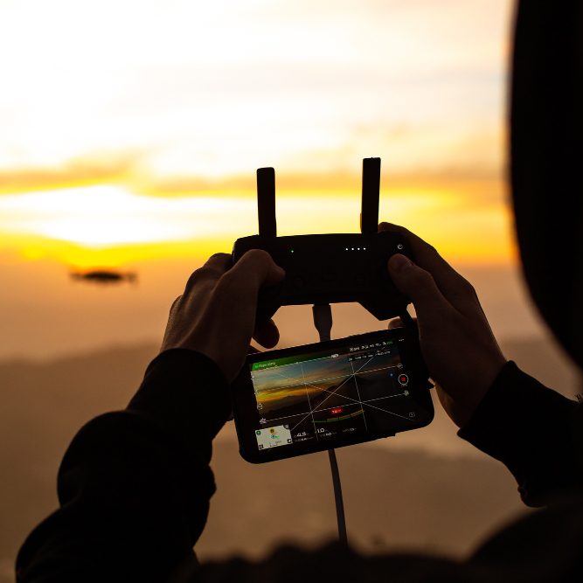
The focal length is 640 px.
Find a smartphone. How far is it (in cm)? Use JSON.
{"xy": [330, 395], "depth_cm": 49.2}
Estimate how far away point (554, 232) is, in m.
0.271
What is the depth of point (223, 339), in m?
0.411
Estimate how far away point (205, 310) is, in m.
0.419
